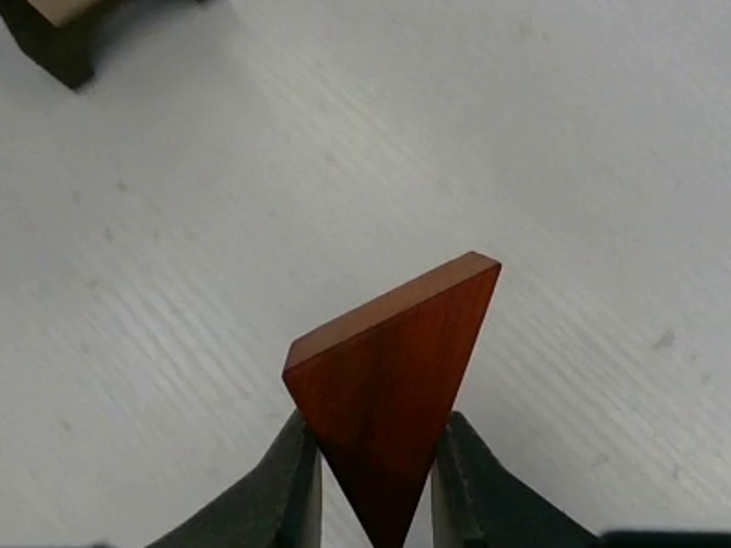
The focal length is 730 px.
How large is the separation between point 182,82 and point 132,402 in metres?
0.093

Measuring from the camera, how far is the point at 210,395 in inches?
7.85

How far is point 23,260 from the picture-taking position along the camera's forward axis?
0.215 m

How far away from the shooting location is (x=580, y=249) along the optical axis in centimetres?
19.2

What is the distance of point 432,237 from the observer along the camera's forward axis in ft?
0.647

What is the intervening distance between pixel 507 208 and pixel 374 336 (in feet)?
0.277

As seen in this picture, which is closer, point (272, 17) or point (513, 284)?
point (513, 284)

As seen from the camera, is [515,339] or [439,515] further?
[515,339]

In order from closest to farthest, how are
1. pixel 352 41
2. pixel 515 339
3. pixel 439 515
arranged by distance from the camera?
pixel 439 515 < pixel 515 339 < pixel 352 41

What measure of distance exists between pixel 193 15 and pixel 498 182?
102 mm

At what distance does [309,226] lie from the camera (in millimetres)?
203

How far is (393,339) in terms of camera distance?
0.126 m

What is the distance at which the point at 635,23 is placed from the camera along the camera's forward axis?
203 mm

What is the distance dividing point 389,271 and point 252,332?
4.1 cm

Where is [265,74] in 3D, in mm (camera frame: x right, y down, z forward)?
(-28, -56, 212)

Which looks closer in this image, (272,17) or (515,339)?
(515,339)

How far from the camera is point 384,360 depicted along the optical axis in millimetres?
127

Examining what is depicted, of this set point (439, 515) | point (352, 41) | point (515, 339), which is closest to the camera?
point (439, 515)

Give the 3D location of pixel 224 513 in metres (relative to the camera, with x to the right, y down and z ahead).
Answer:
(-0.017, 0.030, 0.089)

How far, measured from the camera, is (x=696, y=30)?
204 millimetres

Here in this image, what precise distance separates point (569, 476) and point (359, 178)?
0.097 metres

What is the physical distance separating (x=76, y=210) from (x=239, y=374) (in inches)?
2.72

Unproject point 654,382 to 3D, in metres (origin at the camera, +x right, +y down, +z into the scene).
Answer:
(0.076, 0.029, 0.188)
